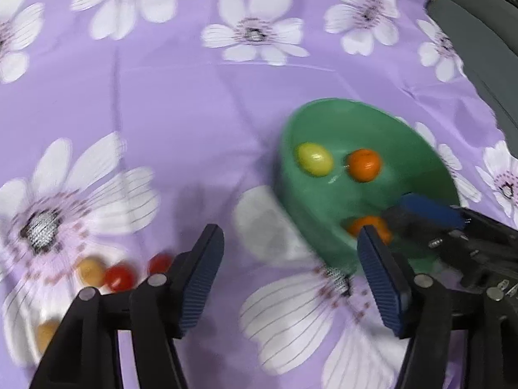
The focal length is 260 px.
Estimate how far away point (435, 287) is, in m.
0.069
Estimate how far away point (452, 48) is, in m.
0.626
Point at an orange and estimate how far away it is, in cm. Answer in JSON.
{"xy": [364, 163], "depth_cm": 30.5}
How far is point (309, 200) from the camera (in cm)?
18.5
